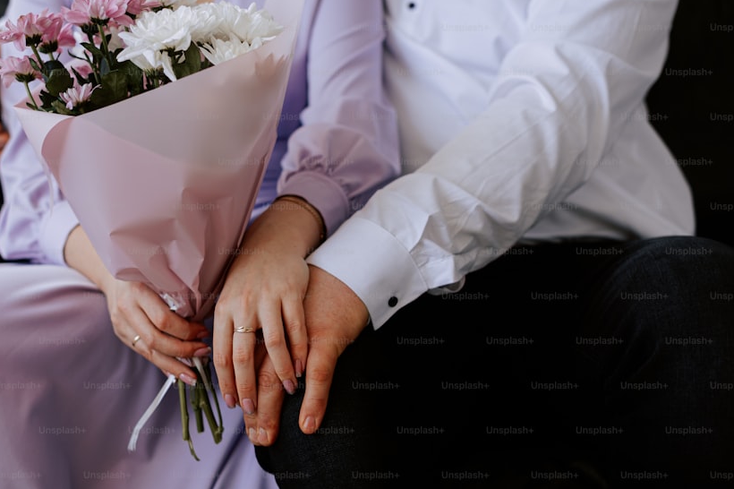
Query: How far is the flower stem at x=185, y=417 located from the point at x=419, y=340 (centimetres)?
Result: 24.9
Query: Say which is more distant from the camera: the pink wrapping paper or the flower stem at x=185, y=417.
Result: flower stem
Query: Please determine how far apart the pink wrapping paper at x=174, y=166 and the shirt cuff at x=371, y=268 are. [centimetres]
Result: 22.7
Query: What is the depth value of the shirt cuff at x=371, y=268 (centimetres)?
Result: 106.7
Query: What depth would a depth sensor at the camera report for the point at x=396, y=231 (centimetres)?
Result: 108.8
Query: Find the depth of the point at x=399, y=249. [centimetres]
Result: 108.1
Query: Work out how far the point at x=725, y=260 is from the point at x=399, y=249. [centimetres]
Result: 31.8
